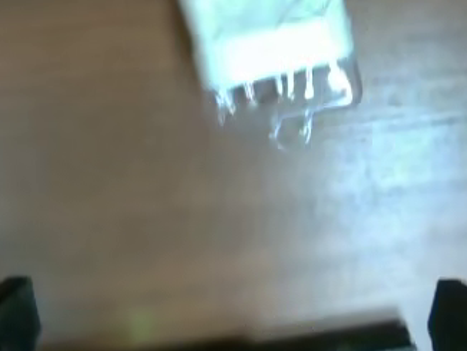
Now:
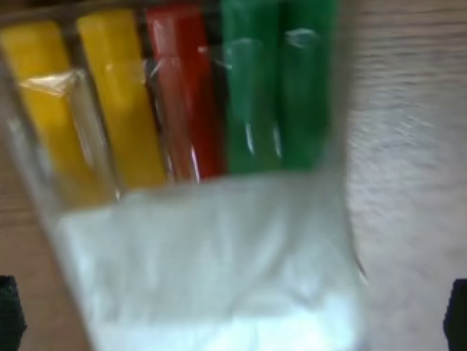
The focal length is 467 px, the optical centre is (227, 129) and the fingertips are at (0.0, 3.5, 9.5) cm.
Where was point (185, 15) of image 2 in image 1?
out of view
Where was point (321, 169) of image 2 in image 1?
out of view
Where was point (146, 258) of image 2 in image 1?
out of view
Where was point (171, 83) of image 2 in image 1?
out of view
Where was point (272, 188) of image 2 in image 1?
out of view
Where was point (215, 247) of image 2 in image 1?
out of view
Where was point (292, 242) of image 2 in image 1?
out of view
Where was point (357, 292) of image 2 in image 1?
[346, 12]
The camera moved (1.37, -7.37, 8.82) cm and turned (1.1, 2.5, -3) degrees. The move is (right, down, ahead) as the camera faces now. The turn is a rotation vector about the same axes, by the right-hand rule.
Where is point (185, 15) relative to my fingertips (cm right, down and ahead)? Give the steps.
Match in image 1: out of view, so can't triangulate
Estimated depth ≈ 8.5 cm
Right of the camera = (x - centre x) * depth / focal length = (185 - 227) * 8.5 / 467 = -0.8 cm
Down from the camera = (y - centre y) * depth / focal length = (15 - 129) * 8.5 / 467 = -2.1 cm
Offset = (right, down, depth) - fingertips = (-0.8, -2.1, 8.5) - (0.0, 3.5, 9.5) = (-0.8, -5.6, -1.0) cm
Between the fingers? no
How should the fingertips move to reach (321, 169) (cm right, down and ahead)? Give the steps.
Match in image 1: out of view, so can't triangulate
Estimated depth ≈ 8.5 cm
Right of the camera = (x - centre x) * depth / focal length = (321 - 227) * 8.5 / 467 = 1.7 cm
Down from the camera = (y - centre y) * depth / focal length = (169 - 129) * 8.5 / 467 = 0.7 cm
Offset = (right, down, depth) - fingertips = (1.7, 0.7, 8.5) - (0.0, 3.5, 9.5) = (1.7, -2.8, -1.0) cm
Between the fingers? no
